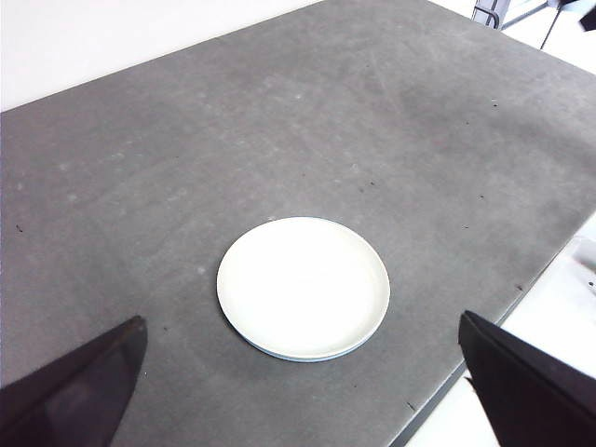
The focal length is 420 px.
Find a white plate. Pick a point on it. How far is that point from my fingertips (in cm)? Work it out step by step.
Where the fingertips would meet: pixel (308, 325), depth ≈ 12.3 cm
White plate: pixel (303, 284), depth ≈ 52.1 cm
Forward = object depth - fingertip depth = 52.1 - 12.3 = 39.8 cm
Right of the fingertips ≈ -0.4 cm
Down from the fingertips ≈ 4.5 cm
Total distance = √(forward² + right² + down²) = √(39.8² + (-0.4)² + 4.5²) = 40.1 cm
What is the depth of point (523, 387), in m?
0.091
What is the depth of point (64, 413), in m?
0.087
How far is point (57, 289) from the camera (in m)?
0.506
